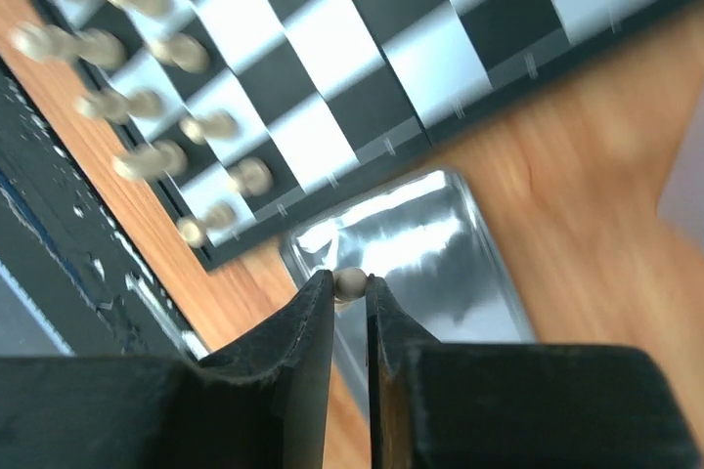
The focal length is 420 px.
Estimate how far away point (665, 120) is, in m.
0.194
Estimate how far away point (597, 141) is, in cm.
20.4
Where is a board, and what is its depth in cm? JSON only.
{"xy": [348, 80], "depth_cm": 20.3}
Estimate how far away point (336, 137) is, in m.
0.214
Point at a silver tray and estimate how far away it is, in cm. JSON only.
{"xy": [406, 234], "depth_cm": 24.0}
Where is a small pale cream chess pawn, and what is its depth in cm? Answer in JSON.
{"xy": [219, 217], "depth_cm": 23.8}
